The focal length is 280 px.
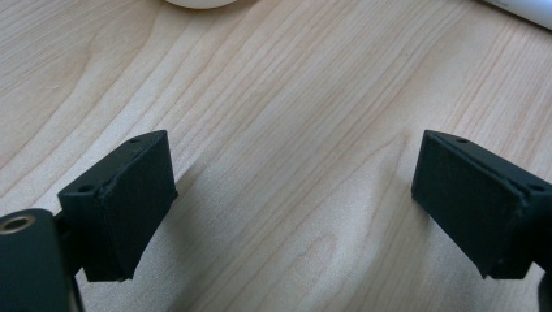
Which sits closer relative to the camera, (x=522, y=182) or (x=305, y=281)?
(x=522, y=182)

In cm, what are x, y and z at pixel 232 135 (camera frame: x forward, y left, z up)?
(10.7, 1.7, 0.8)

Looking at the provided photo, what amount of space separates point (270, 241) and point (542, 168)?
0.103 meters

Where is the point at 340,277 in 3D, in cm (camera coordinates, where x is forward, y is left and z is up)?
(8.8, -2.0, -3.8)

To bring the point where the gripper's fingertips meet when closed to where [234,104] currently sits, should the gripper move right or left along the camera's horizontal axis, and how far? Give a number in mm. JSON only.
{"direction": "left", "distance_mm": 21}

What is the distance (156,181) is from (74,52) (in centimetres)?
9.1

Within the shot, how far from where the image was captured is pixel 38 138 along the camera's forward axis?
10.6 cm

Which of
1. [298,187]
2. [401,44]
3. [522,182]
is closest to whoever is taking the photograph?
[522,182]

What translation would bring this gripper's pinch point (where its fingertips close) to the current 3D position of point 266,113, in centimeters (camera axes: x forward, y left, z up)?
(0.3, 0.9, 1.2)

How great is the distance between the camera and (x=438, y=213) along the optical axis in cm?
7.4

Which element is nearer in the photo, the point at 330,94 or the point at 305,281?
the point at 305,281

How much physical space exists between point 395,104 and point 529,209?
6.9 cm

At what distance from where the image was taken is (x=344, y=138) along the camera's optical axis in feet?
0.351

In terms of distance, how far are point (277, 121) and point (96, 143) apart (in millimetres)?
68

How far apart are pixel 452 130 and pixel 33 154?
0.158 m

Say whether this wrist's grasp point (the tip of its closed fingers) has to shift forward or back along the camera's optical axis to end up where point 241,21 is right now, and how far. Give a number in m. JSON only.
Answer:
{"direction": "forward", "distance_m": 0.022}

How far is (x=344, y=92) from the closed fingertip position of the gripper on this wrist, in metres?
0.032

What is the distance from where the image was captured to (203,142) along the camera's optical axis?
106 millimetres

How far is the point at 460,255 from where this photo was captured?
9.1 cm

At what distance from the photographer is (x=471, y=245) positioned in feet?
0.206

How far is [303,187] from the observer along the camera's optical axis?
0.326ft

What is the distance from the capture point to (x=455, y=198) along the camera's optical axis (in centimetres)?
6.7

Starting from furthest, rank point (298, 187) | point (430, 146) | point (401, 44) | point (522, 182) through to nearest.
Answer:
point (401, 44) > point (298, 187) > point (430, 146) > point (522, 182)

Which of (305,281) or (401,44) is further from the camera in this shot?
(401,44)

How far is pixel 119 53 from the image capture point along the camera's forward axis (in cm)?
12.2

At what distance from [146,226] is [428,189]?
0.074 m

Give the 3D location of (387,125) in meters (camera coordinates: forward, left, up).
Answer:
(0.109, -0.043, 0.012)
